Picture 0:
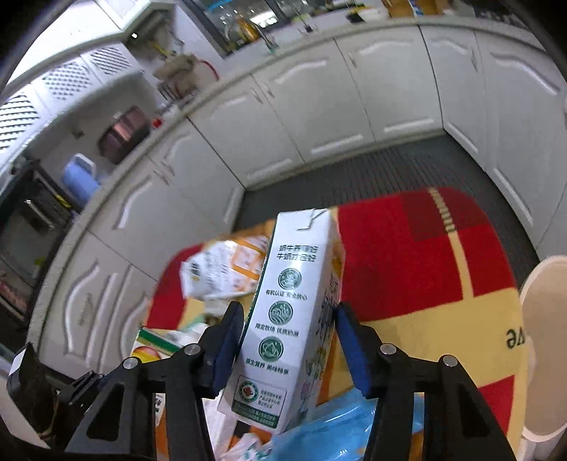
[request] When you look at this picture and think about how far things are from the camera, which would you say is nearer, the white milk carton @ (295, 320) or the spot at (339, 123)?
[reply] white milk carton @ (295, 320)
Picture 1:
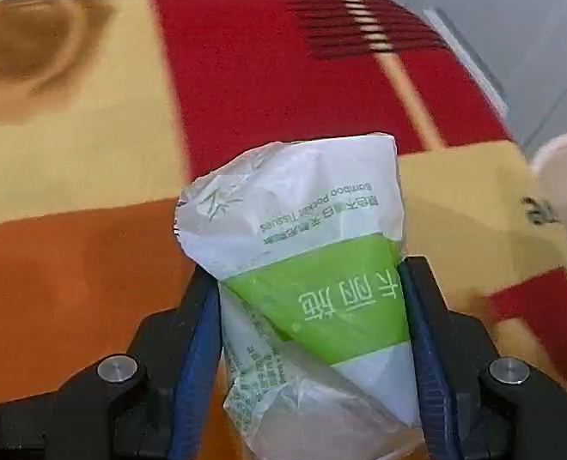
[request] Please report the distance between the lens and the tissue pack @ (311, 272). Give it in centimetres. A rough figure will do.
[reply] 10
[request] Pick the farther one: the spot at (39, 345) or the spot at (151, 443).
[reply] spot at (39, 345)
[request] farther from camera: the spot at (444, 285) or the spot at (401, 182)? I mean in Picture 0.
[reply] spot at (401, 182)
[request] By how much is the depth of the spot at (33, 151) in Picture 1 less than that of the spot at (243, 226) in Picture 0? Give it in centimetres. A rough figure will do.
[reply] 105
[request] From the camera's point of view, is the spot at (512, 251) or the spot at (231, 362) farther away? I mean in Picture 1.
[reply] spot at (512, 251)
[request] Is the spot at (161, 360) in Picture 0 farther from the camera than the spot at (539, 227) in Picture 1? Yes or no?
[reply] no
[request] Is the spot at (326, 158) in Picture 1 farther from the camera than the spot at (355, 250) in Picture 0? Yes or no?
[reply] no
